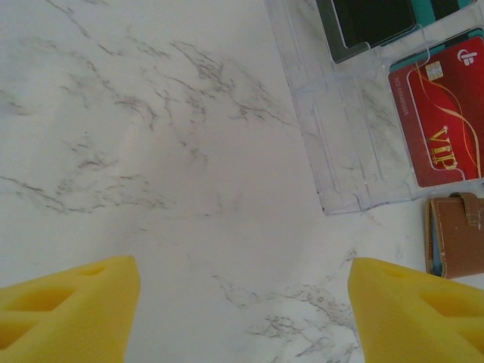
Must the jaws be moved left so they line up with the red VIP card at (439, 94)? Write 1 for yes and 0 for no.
0
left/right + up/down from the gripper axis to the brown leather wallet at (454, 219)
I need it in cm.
right 19.6 cm, down 9.5 cm
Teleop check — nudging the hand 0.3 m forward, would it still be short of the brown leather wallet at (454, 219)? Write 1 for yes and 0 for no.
0
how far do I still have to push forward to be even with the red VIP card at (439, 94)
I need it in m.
0.131 m
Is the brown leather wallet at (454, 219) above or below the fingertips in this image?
above
